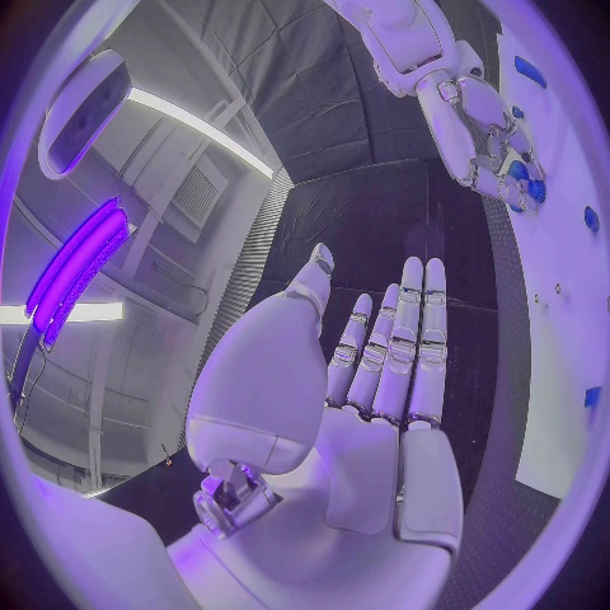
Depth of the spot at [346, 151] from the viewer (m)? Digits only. 1.019
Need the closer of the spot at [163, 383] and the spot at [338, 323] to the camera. spot at [338, 323]
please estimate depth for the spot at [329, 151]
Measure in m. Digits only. 1.066
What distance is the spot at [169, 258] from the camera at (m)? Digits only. 1.577
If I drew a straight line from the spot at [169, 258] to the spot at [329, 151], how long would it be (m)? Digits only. 1.874
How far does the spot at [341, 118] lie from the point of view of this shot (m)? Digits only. 0.823
